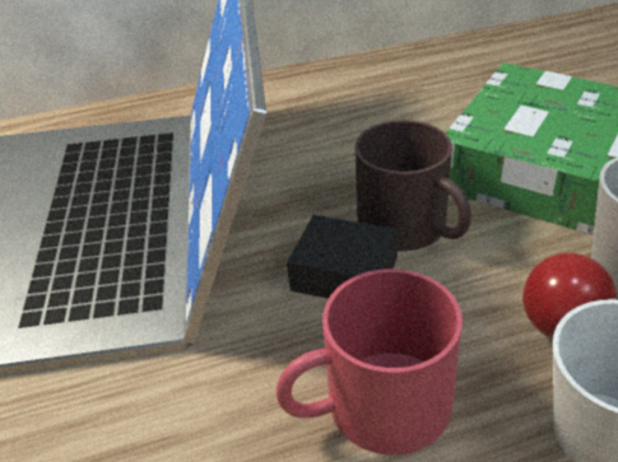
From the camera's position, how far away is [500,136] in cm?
63.1

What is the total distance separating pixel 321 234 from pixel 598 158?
0.819 ft

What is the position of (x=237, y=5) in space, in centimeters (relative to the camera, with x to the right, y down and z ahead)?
(-5.6, -17.7, 55.6)

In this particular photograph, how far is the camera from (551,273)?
0.49 metres

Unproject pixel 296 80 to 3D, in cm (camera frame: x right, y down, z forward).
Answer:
(-1.5, -18.3, 85.7)

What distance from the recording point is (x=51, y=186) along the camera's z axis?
699mm

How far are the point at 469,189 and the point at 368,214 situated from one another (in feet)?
0.37

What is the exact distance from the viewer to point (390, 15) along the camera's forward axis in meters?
0.89

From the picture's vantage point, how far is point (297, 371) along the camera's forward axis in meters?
0.43

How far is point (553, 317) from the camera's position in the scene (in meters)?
0.48

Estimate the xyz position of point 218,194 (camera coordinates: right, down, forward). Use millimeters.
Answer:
(-62, -25, 486)

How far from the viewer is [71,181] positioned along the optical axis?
70.2 cm

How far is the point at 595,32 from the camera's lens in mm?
908

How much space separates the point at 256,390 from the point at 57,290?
197mm

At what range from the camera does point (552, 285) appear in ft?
1.59

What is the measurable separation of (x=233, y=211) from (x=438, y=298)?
0.15m
